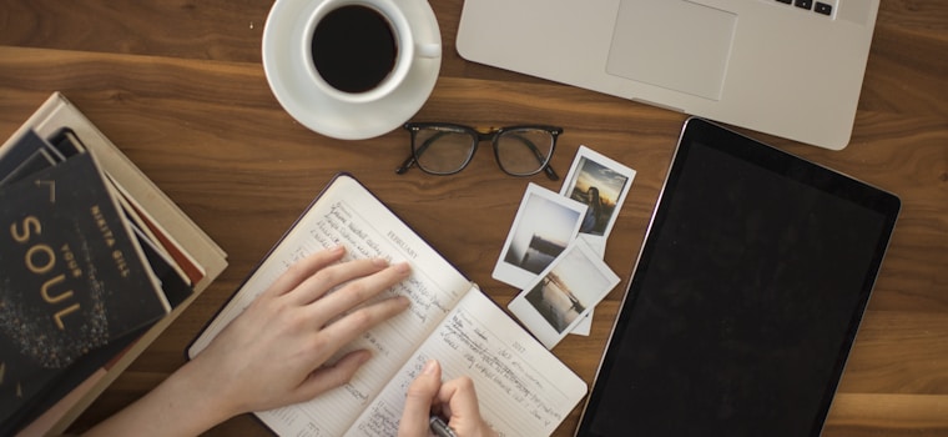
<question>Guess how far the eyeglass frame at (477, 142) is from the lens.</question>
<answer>80.9 cm</answer>
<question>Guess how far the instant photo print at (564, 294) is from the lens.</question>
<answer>83.0 cm</answer>
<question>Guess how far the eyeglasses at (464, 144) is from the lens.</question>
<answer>81.5 cm</answer>
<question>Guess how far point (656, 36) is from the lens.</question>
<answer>82.5 cm</answer>
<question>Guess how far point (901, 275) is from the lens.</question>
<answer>90.5 cm</answer>
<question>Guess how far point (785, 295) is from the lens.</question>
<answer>85.3 cm</answer>
